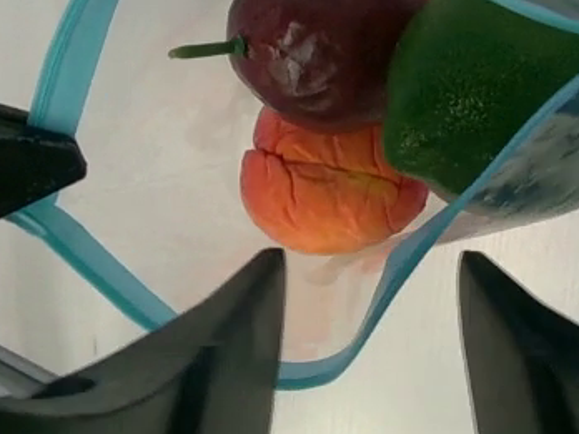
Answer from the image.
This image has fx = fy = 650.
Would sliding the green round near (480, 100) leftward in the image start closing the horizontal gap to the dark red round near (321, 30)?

Yes

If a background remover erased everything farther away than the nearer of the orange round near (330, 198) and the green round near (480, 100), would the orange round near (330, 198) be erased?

Yes

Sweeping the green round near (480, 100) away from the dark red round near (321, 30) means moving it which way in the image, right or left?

Right

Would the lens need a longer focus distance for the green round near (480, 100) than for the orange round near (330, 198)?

No

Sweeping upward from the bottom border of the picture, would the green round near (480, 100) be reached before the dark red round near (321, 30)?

Yes

